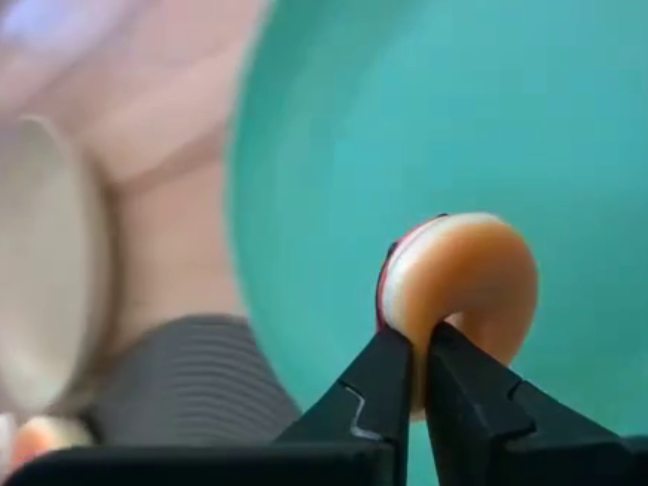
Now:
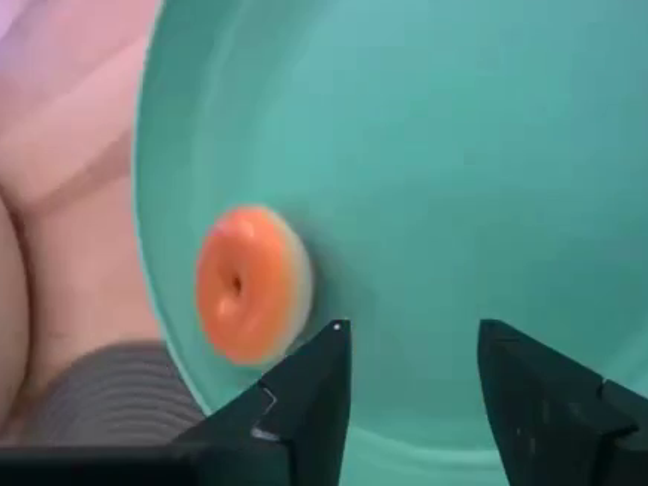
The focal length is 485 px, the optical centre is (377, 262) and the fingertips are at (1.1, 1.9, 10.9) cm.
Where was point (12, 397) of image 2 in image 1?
[95, 355]
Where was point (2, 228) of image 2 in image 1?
[96, 202]
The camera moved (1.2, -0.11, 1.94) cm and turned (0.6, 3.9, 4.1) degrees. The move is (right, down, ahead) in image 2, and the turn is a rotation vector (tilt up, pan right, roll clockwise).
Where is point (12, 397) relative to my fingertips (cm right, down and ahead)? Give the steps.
Match in image 1: (95, 355)
Lens distortion: small
With the camera's turn undone = (95, 355) rotated by (-0.6, -3.9, -4.1) degrees = (56, 386)
Parallax in x = 56 - 12 = 44 px
Pixels from centre = 56 - 377 = -321 px
Depth = (focal length × move right - pixels from centre × move ahead) / parallax = (485 × 1.2 - (-321) × 1.94) / 44 = (582 - (-622.74)) / 44 = 1204.74 / 44 = 27.4 cm
Right of the camera ≈ -20.9 cm
Down from the camera ≈ 7.8 cm
Offset = (right, down, depth) - fingertips = (-20.9, 7.8, 27.4) - (1.1, 1.9, 10.9) = (-22.0, 5.9, 16.5) cm
If I closed now, would that point be between the fingertips? no
